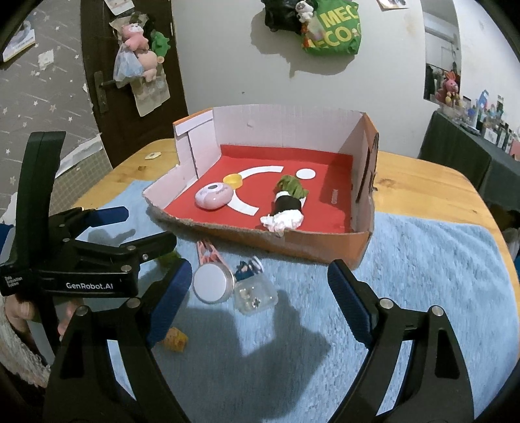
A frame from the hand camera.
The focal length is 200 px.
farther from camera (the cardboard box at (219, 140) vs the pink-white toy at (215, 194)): The cardboard box
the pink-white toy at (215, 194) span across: 5.2 cm
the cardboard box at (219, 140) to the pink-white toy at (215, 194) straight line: 17.6 cm
